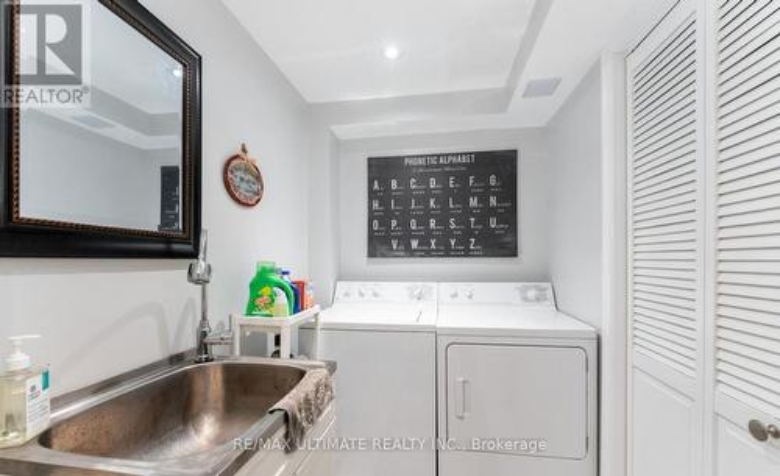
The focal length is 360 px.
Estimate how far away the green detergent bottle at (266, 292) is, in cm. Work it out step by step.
Opposite edges: (270, 261), (270, 316)
Physical span ~ 24.7 cm
Span in pixels = 316 - 261 = 55 px
Depth = focal length * physical span / span in pixels = 360 * 24.7 / 55 = 161.7 cm
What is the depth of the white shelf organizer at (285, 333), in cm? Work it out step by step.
Opposite edges: (232, 328), (320, 331)
Physical span ~ 38.1 cm
Span in pixels = sqrt((320 - 232)**2 + (331 - 328)**2) = 88 px
Depth = focal length * physical span / span in pixels = 360 * 38.1 / 88 = 155.9 cm
